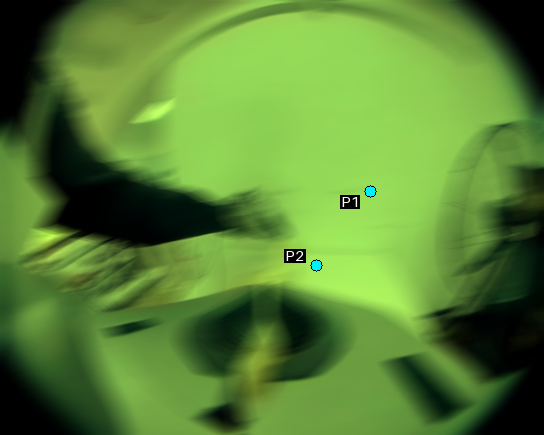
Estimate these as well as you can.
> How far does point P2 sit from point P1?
38.6 cm
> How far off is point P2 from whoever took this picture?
51.0 cm
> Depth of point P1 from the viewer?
45.3 cm
